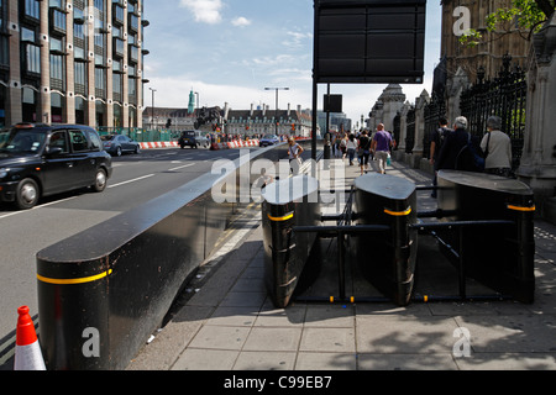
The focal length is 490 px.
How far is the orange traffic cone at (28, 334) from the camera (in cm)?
286.3
